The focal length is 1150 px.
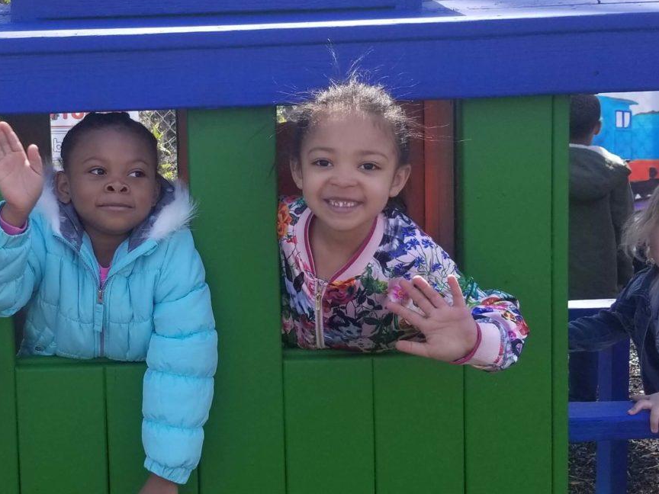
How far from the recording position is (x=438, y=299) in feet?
6.32

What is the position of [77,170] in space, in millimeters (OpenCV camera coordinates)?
(-472, -143, 2114)

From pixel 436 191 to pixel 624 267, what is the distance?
116 inches

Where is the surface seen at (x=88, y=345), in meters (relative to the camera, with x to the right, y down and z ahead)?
(-0.44, 0.18, 2.10)

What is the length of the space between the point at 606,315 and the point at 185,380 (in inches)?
57.0

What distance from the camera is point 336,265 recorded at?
217cm

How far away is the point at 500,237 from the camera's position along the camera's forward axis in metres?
2.14

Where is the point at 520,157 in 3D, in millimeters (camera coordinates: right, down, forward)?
(337, -161, 2100)

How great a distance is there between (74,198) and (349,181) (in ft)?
1.72

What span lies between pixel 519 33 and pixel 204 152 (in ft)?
1.88

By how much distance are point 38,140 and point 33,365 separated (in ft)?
2.34

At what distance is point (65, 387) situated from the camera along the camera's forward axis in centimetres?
208

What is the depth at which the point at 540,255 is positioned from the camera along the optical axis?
2.16 m

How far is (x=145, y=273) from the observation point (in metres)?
2.04

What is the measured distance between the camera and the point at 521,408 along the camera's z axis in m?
2.20

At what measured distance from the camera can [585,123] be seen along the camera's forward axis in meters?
4.76

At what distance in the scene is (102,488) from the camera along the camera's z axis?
83.2 inches

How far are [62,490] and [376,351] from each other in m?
0.64
